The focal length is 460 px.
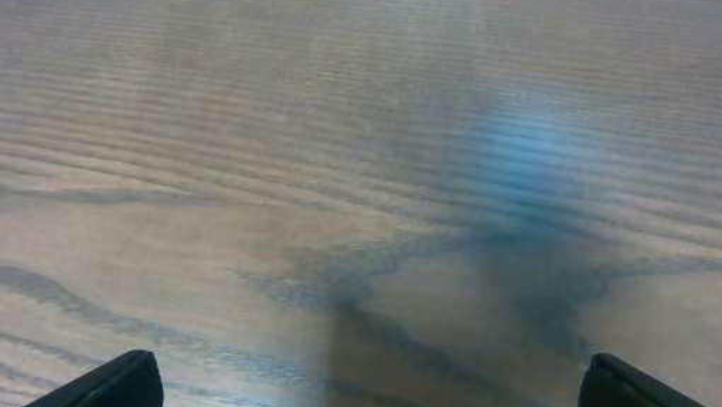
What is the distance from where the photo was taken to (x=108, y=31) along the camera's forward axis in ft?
0.921

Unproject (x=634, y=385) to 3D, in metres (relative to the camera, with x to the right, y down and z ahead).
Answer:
(0.047, 0.031, 0.077)

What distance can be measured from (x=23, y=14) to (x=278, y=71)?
0.581 feet

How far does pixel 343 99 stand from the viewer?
245 mm

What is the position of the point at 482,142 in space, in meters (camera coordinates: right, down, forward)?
(0.060, -0.030, 0.228)

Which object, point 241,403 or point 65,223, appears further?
point 65,223

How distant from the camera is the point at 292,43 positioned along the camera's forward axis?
0.265 metres

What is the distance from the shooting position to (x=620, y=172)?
0.215 m

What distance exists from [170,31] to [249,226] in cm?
14.1

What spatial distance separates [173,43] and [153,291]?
14.9 cm

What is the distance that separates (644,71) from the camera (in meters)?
0.238

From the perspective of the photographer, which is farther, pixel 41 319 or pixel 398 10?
pixel 398 10

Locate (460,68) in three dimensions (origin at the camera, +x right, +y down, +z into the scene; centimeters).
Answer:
(5.4, -7.2, 24.8)

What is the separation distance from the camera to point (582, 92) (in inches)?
9.27

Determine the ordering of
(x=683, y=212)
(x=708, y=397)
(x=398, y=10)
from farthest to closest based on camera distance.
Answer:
(x=398, y=10), (x=683, y=212), (x=708, y=397)

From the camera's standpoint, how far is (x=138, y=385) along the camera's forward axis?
0.088 m

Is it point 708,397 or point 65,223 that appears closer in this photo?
point 708,397

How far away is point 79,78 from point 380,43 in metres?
0.174

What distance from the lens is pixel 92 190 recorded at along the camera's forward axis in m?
0.234

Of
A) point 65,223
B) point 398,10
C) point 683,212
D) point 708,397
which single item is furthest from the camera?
point 398,10

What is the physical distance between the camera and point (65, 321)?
0.206m

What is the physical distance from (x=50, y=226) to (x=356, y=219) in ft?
0.498
